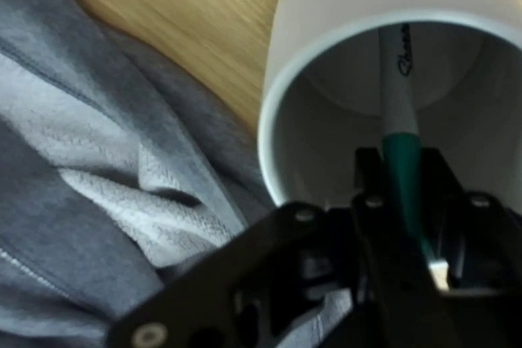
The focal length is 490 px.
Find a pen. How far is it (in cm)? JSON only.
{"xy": [397, 87], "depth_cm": 17.2}
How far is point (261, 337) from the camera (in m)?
0.10
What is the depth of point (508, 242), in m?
0.10
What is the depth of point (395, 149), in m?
0.16
